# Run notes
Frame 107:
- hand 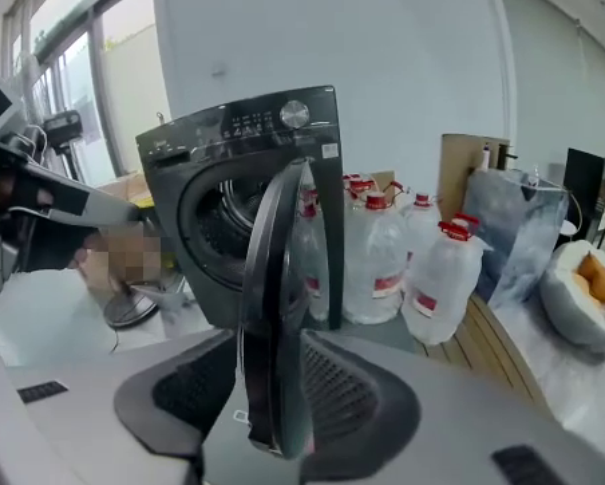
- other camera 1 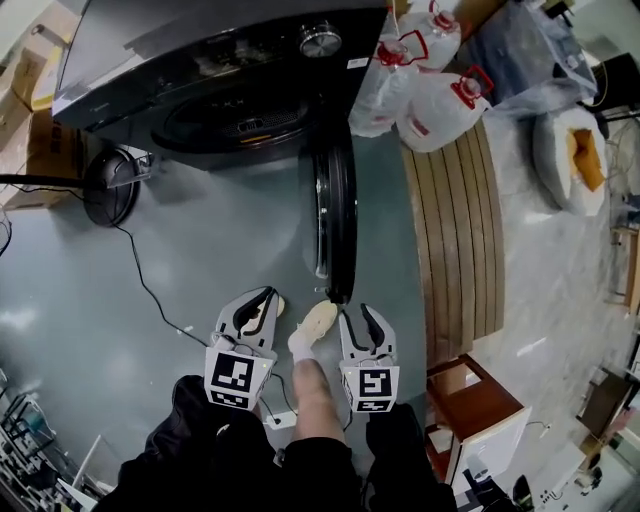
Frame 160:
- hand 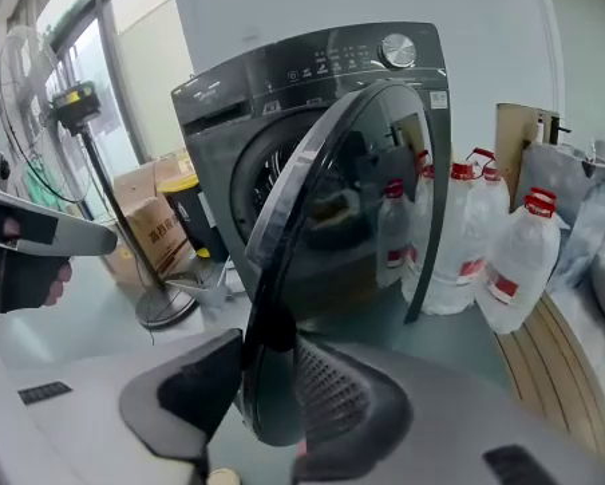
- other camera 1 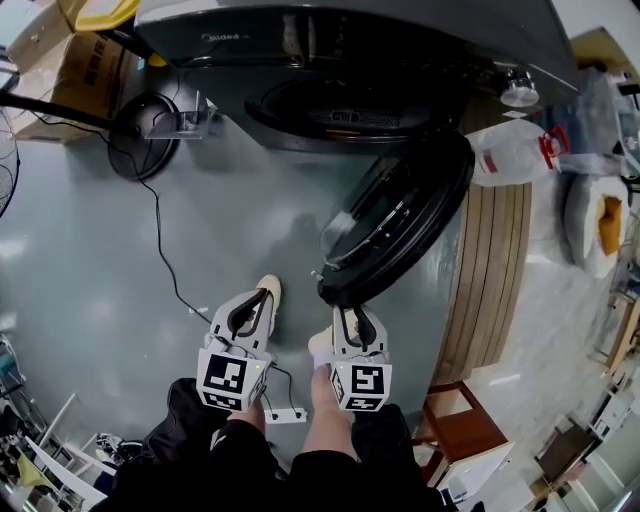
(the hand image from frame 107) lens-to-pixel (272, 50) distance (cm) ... 89
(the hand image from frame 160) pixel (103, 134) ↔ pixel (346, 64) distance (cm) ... 256
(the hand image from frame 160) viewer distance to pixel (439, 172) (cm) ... 40
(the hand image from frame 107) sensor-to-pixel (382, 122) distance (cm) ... 113
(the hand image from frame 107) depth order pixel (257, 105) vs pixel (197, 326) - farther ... pixel (197, 326)
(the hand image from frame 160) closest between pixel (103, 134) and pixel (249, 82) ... pixel (249, 82)
